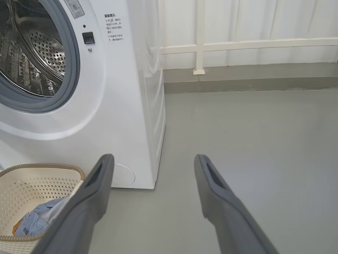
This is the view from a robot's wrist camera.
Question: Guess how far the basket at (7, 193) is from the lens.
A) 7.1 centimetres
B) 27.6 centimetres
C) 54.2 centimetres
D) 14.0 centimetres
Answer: C)

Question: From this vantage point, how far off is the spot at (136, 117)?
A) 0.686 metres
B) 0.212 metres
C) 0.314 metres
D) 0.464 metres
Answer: D)

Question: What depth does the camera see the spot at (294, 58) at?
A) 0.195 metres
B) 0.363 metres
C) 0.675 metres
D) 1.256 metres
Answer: D)

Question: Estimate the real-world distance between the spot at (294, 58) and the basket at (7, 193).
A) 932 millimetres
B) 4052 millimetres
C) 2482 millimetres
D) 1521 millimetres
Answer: D)

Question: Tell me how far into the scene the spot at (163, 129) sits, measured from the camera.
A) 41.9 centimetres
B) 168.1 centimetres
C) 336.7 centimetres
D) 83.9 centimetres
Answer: D)

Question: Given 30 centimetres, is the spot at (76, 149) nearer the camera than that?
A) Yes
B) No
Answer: B)

